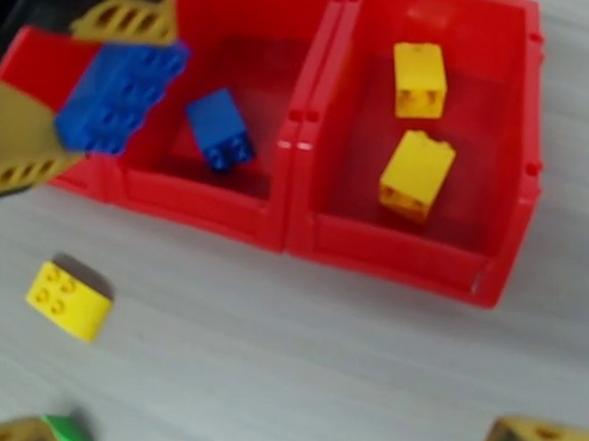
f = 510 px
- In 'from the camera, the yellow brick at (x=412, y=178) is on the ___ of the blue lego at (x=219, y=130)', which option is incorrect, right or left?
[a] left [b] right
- [a]
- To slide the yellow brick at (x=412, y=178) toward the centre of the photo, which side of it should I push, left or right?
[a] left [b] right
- [b]
